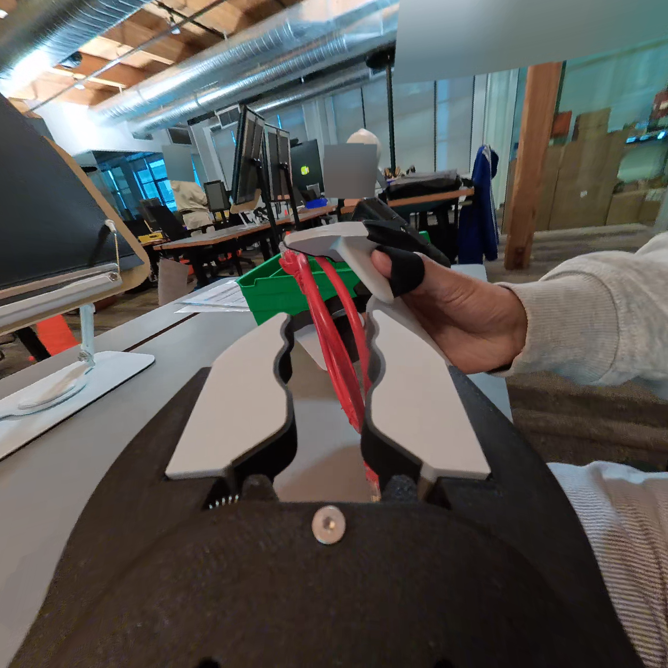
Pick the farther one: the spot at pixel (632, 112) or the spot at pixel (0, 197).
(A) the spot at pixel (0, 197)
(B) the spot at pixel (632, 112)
(B) the spot at pixel (632, 112)
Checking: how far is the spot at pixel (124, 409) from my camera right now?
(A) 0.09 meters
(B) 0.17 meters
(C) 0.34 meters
(C) 0.34 meters
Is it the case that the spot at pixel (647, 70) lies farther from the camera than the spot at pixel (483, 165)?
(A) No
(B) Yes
(B) Yes
